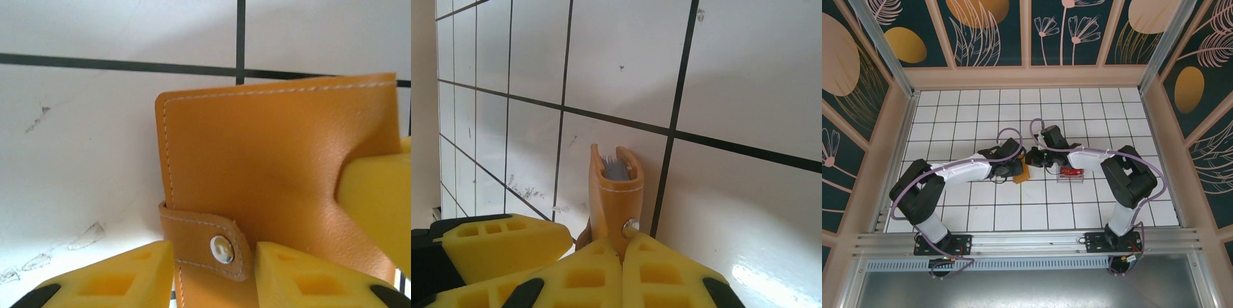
Query: I'd like the distance from the camera to pixel (298, 129).
Result: roughly 8.3 cm
Query: Roughly how far is the tan-orange card holder seen at (283, 150) from pixel (298, 129) in the actual scene?
Result: roughly 0.7 cm
Query: camera to pixel (404, 221) longer than camera to the tan-orange card holder seen at (283, 150)?
Result: no
Query: Estimate the real-world distance between pixel (304, 105) and pixel (363, 286).
Result: roughly 4.8 cm
Query: Depth estimate for pixel (247, 95), please.
Result: roughly 8.7 cm
Query: Tell me how far into the scene pixel (280, 176) sits, measured from the camera.
Result: roughly 8.8 cm
